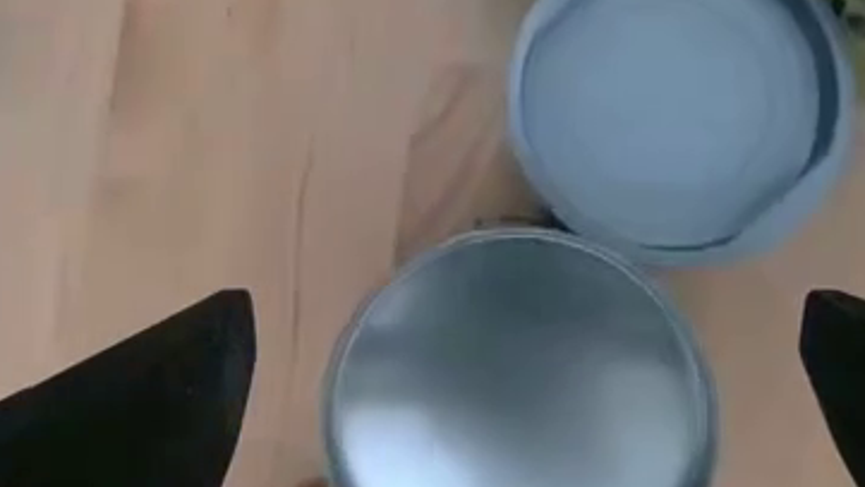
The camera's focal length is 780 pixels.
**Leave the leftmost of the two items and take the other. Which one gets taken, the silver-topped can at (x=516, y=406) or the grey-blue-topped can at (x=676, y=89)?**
The grey-blue-topped can.

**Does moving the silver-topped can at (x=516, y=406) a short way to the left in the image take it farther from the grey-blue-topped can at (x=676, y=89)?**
Yes.

